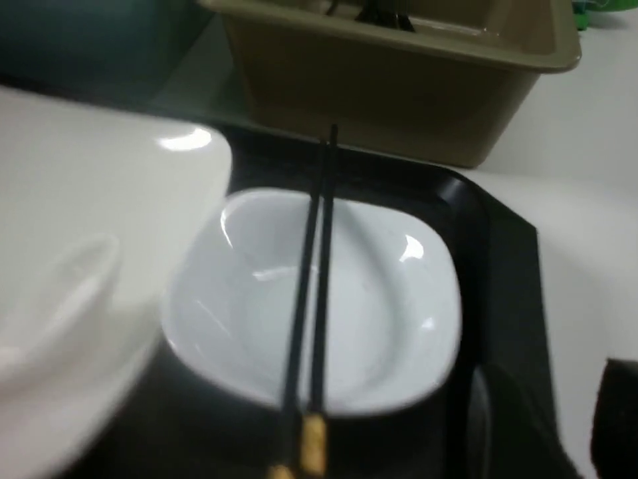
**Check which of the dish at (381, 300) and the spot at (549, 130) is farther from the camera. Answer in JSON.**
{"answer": "spot at (549, 130)"}

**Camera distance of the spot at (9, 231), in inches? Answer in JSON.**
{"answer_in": 12}

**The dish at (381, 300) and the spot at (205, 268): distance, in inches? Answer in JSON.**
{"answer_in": 3}

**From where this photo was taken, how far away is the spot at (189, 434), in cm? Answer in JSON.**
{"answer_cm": 23}

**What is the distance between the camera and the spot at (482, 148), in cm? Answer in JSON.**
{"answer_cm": 39}

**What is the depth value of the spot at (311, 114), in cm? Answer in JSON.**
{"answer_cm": 40}

